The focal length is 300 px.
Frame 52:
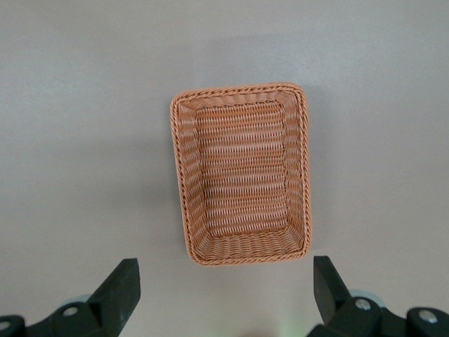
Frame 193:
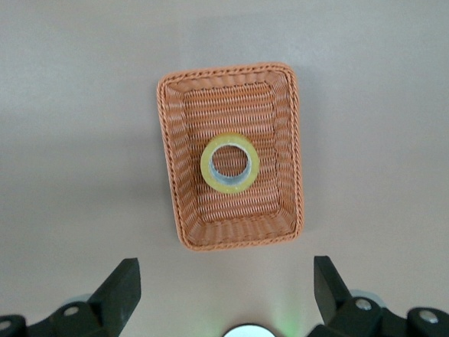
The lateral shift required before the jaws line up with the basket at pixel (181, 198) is 10.8 centimetres to the left.
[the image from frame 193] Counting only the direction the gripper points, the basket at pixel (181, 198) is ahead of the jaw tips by 38.9 centimetres.
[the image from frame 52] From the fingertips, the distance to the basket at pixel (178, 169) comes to 39.7 centimetres.
